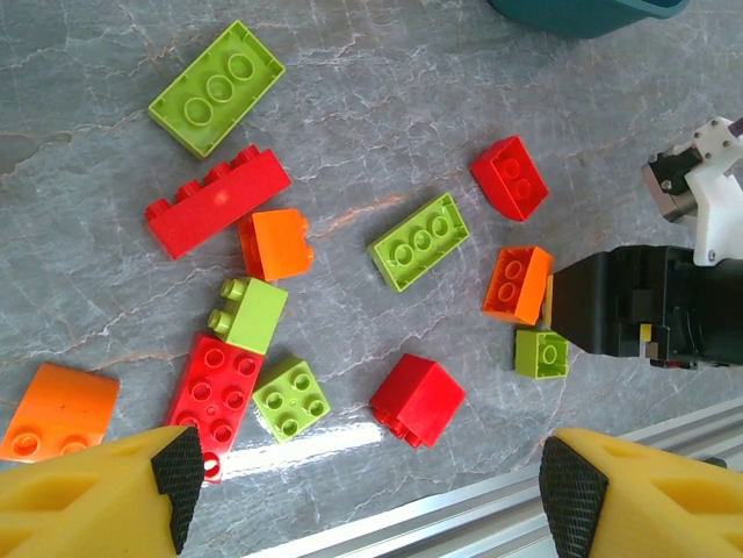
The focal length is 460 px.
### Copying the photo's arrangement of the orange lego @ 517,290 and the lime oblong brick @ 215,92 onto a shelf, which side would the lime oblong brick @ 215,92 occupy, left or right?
Left

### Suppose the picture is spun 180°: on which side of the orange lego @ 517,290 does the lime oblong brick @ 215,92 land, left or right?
Right

